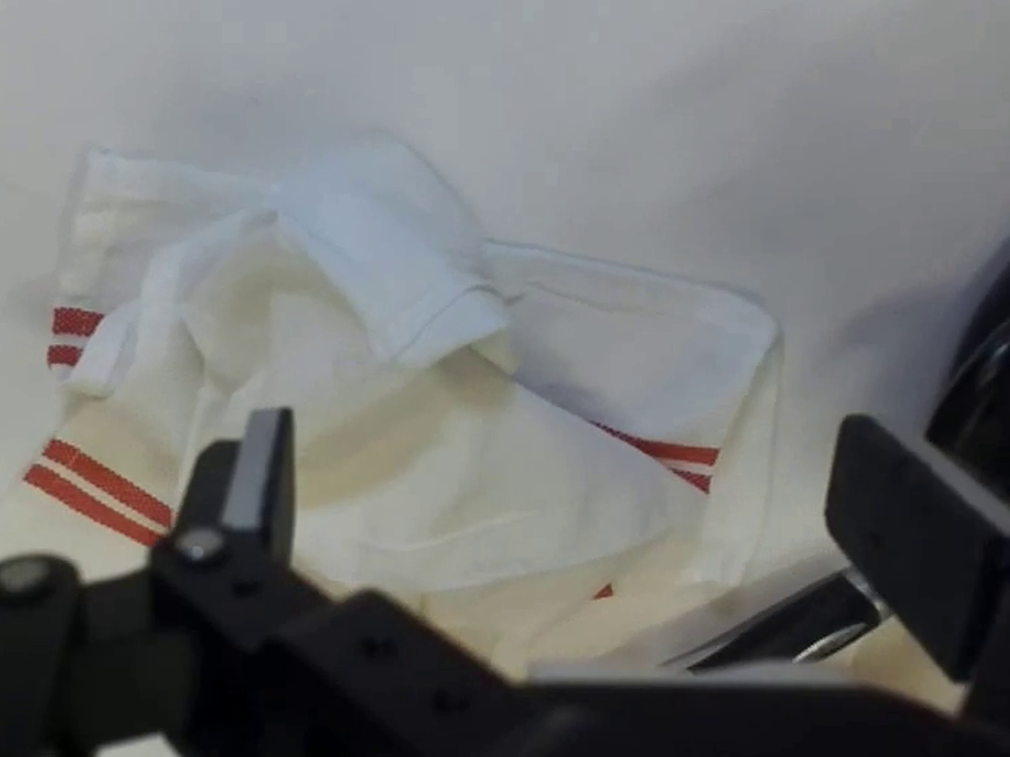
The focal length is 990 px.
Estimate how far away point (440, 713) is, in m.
0.08
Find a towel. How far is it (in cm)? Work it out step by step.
Pixel: (518, 382)
Endpoints: (51, 330), (767, 466)
Size in pixels = sqrt((767 - 51)^2 + (466 - 330)^2) = 729 px
True size ≈ 30.3 cm
Distance = focal length * true size / size in pixels = 990 * 30.3 / 729 = 41.1 cm
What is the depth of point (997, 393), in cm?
30.7
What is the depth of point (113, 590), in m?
0.12
